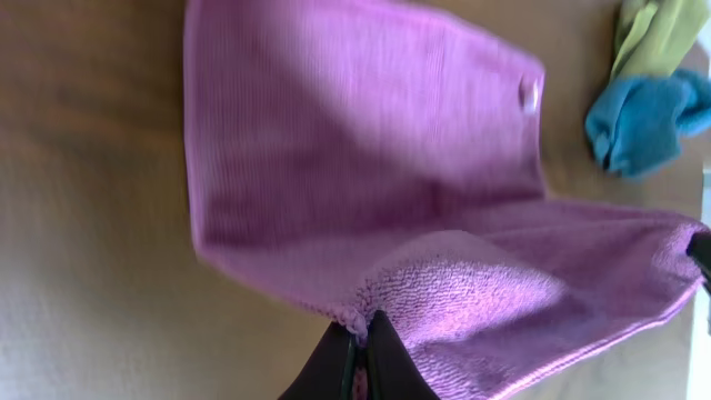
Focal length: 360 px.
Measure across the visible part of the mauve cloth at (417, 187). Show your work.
Real size ~ 28.0 cm
Edge pixels: (185, 54), (655, 324)
Size in pixels = sqrt((655 - 185)**2 + (324 - 54)**2) = 542 px
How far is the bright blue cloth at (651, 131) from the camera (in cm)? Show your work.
Real size ~ 11.2 cm
Edge pixels: (644, 77), (656, 169)
Size in pixels = sqrt((656 - 644)**2 + (169 - 77)**2) = 93 px
Distance from the camera = focal length * real size / size in pixels = 360 * 11.2 / 93 = 43.4 cm
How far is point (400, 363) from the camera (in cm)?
6.4
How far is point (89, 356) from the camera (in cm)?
14.8
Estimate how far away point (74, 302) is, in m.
0.14
